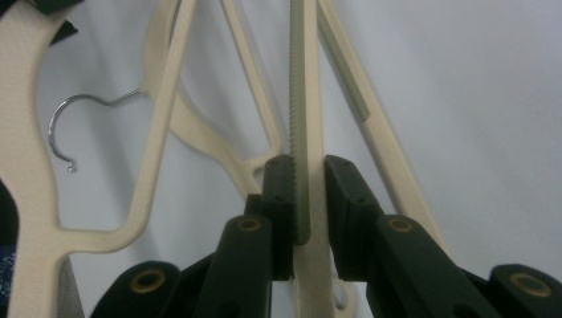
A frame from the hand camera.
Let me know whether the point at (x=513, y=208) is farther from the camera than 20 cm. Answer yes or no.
no

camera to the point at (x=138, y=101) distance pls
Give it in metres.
0.191 m

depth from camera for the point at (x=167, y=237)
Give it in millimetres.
172 mm

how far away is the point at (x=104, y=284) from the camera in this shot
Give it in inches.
6.9 in

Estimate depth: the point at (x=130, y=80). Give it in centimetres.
19.5 cm

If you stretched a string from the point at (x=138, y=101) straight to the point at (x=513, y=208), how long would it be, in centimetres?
22.4 cm

